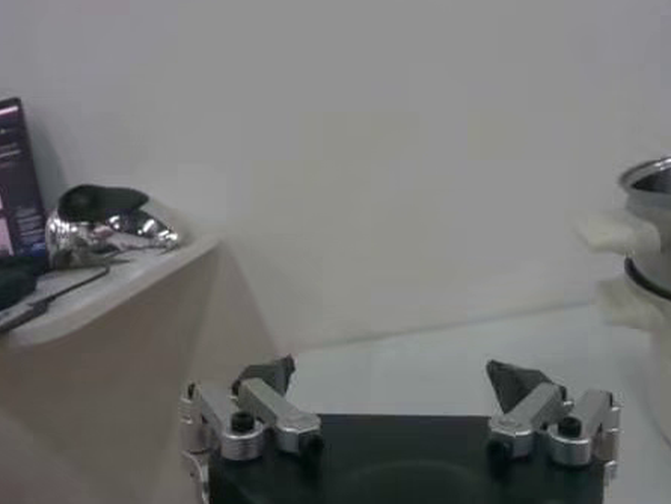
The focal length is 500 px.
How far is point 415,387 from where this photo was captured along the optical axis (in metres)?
0.599

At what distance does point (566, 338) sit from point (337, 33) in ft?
1.644

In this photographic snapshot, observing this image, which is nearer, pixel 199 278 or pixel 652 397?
pixel 652 397

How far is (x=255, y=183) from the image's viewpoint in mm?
742

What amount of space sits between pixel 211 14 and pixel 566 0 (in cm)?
47.1

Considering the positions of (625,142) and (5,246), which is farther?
(5,246)

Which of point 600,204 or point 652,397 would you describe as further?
point 600,204

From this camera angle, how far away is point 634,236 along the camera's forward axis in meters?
0.316

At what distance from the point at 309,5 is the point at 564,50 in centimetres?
34.1

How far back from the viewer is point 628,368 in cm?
51.4

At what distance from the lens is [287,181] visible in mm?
732

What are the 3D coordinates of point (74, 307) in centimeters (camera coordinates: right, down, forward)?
(-24.1, 5.1, 47.7)

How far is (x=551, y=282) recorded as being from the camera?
0.692m

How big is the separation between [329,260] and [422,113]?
0.825 ft

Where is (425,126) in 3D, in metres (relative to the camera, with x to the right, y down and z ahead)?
(0.125, -0.173, 0.674)

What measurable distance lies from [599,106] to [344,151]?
347 millimetres

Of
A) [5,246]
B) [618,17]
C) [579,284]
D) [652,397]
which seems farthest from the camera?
[5,246]

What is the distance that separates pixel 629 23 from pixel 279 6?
455 mm

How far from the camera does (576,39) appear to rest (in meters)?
0.610

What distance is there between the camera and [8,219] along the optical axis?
0.765 m

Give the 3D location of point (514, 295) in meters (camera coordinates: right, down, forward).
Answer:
(0.262, 0.063, 0.707)

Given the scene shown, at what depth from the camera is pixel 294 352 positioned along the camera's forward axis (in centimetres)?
80.1

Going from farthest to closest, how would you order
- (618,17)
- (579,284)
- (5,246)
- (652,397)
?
(5,246)
(579,284)
(618,17)
(652,397)
